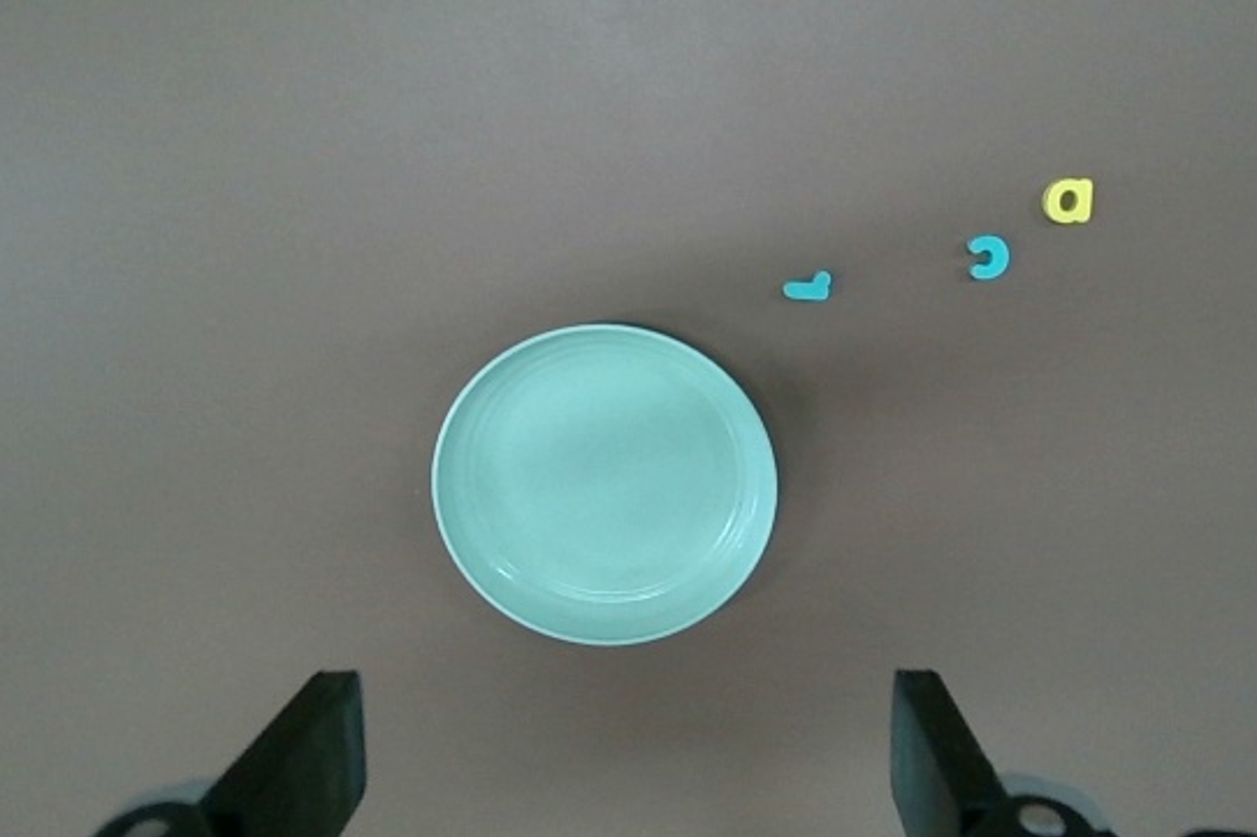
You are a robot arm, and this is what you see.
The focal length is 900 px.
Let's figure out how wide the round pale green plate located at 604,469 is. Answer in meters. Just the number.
0.198
